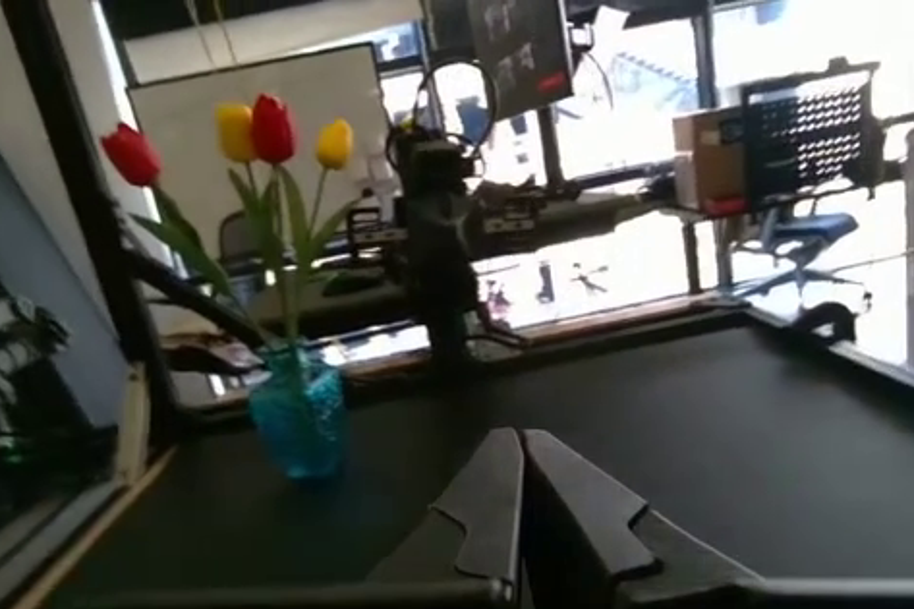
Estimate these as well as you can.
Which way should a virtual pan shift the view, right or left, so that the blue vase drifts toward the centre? left
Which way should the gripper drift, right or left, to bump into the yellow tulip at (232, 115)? left
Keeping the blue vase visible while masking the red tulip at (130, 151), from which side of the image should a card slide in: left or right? left
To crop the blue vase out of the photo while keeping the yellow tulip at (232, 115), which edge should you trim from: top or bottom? bottom
